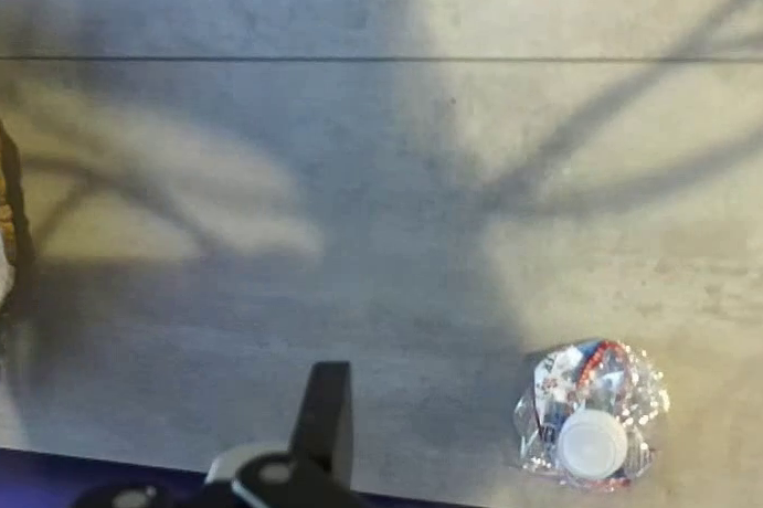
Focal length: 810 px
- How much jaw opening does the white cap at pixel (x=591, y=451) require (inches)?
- 1.1 inches
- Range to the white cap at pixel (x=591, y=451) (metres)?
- 0.345 metres
